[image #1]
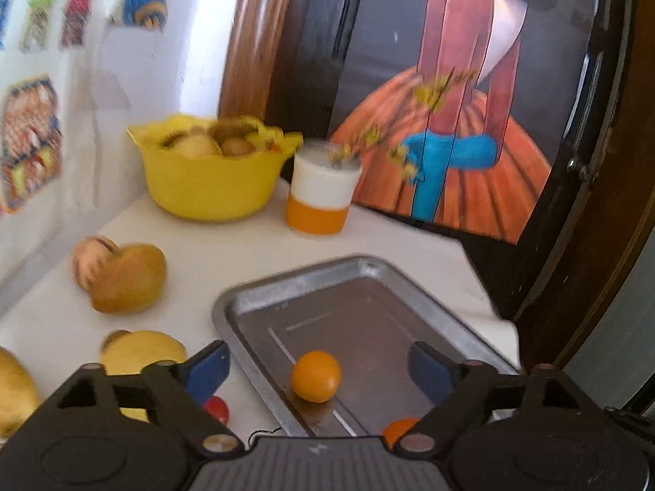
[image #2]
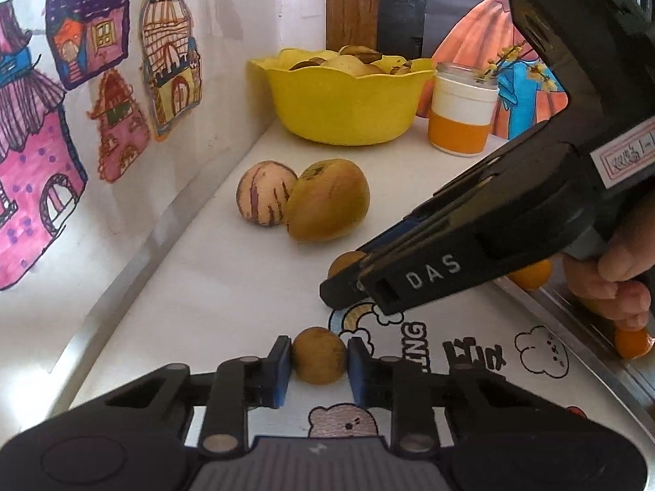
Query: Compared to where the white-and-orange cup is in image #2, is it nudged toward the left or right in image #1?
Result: left
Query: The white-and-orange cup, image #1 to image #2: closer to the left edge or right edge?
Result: right edge
